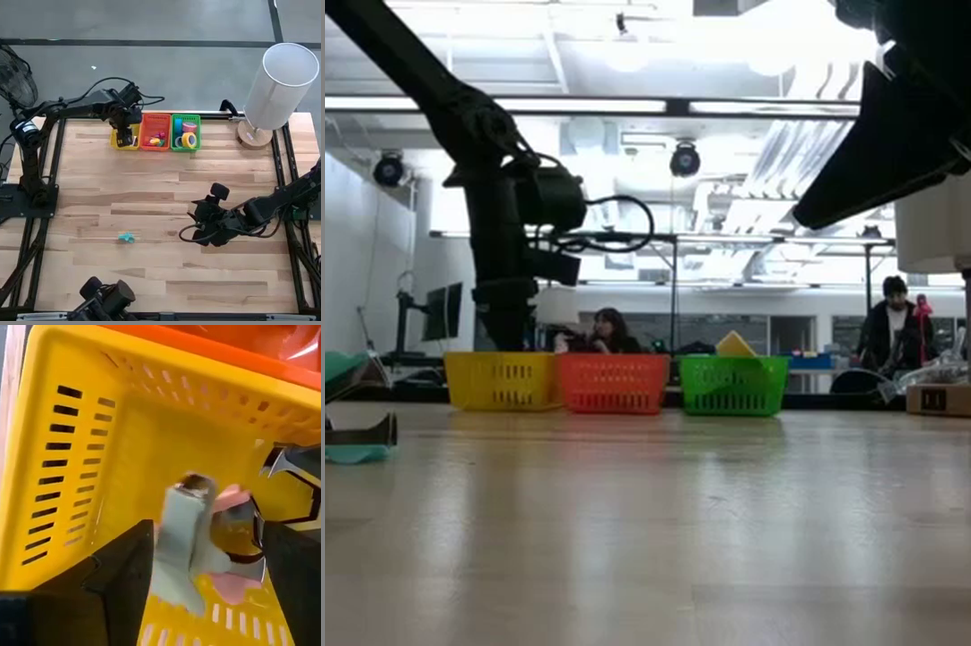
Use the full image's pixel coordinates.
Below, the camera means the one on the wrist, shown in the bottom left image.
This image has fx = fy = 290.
measured depth of the point at x=33, y=463 ... 0.103 metres
the black staple remover at x=320, y=490 to the grey-and-pink staple remover at x=200, y=543 straight line ... 0.058 metres
the black staple remover at x=320, y=490 distance from viewpoint ... 0.119 metres
the yellow basket at x=80, y=459 camera depth ... 0.123 metres
which nearer the point at x=213, y=615 vs the point at x=281, y=595 ... The point at x=281, y=595
the grey-and-pink staple remover at x=200, y=543 depth (from camera) ... 0.116 metres
the point at x=197, y=449 range from camera ... 0.137 metres
distance camera to the point at x=85, y=373 ... 0.107 metres
